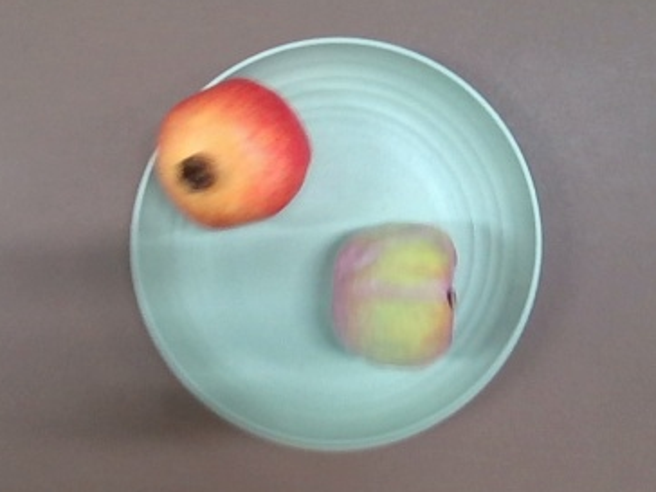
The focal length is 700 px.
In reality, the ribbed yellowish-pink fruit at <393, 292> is 0.06m wide.
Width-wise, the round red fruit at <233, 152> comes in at 0.07m.
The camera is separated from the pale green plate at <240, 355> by 0.42m.
